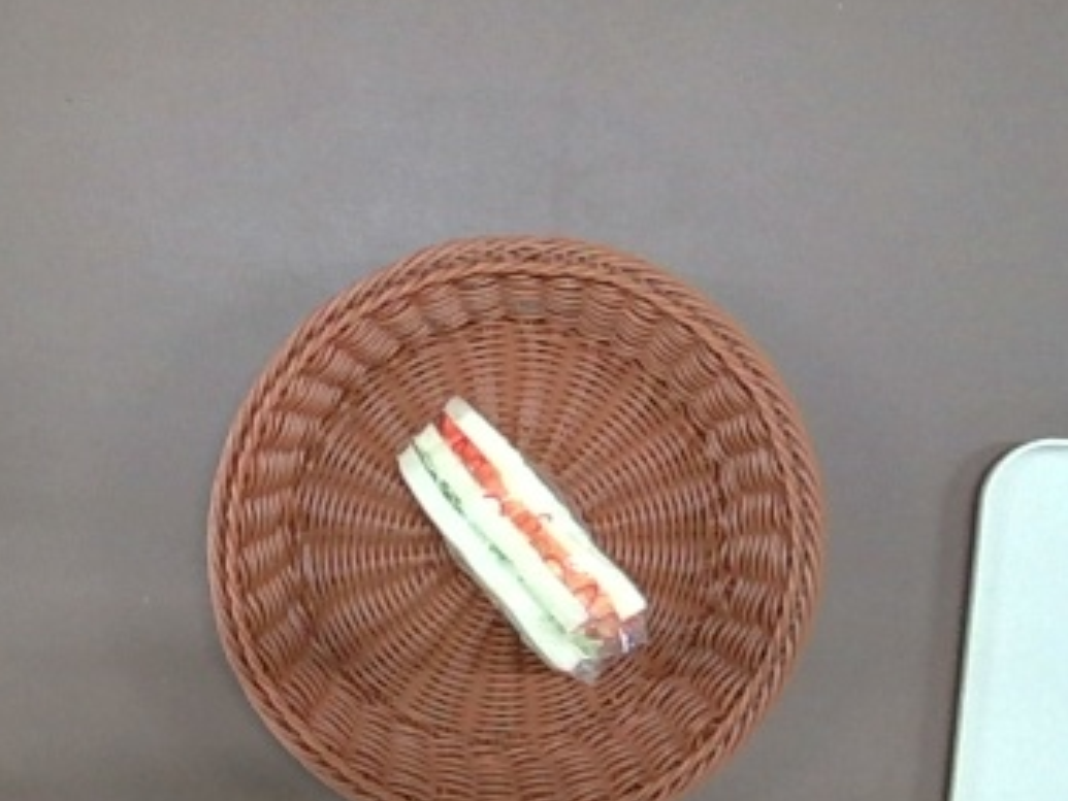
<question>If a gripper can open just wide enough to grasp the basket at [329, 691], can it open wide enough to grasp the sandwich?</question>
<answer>yes</answer>
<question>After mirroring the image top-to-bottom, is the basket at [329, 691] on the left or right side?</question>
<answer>left</answer>
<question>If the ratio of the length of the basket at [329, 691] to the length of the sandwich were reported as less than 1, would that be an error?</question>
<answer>yes</answer>
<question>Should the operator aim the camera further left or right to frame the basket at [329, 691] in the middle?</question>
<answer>left</answer>
